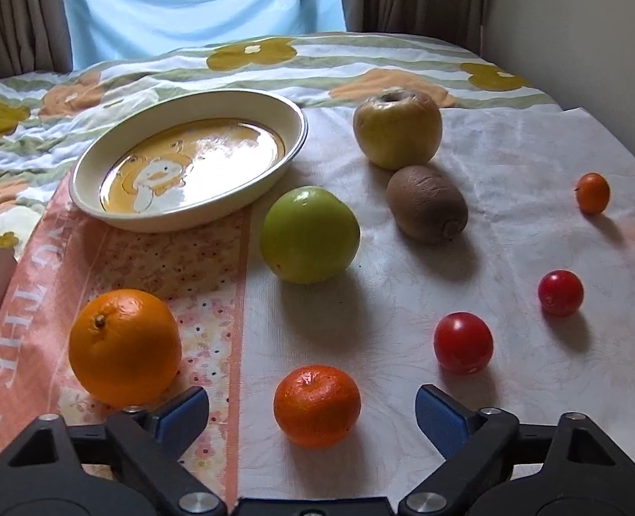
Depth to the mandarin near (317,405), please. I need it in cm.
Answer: 15.3 cm
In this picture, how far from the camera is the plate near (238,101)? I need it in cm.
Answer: 36.1 cm
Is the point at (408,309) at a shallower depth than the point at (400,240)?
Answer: Yes
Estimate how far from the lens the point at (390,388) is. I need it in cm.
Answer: 18.7 cm
